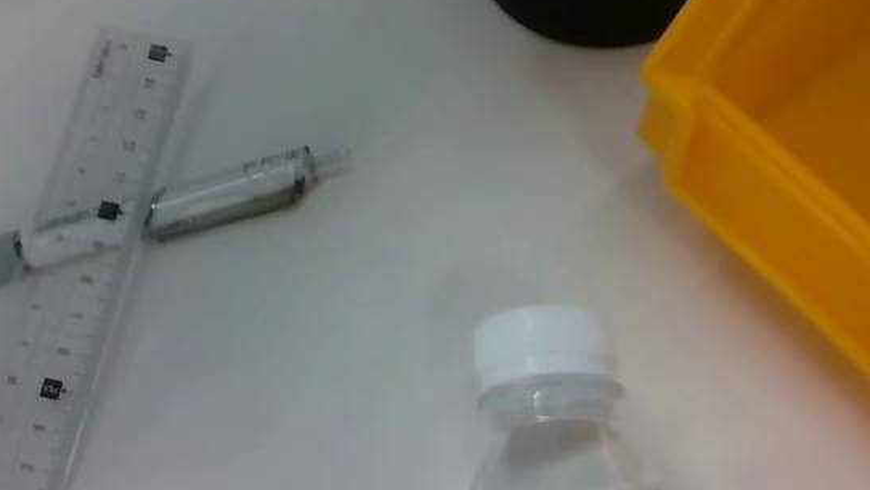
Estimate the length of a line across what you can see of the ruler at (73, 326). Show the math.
Real span ~ 2.7 cm
Opposite edges: (21, 310), (112, 339)
Span in pixels = sqrt((112 - 21)**2 + (339 - 310)**2) = 96 px
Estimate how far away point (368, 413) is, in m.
0.26
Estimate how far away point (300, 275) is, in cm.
27.3
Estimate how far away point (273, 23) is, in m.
0.31
